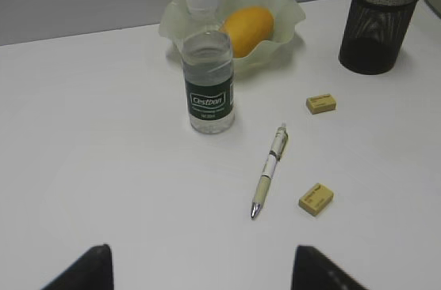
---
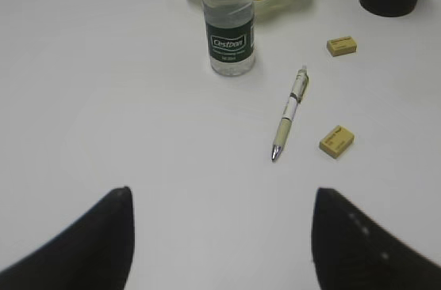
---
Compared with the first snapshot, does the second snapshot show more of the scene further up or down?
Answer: Down
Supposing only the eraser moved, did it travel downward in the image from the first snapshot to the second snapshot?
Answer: No
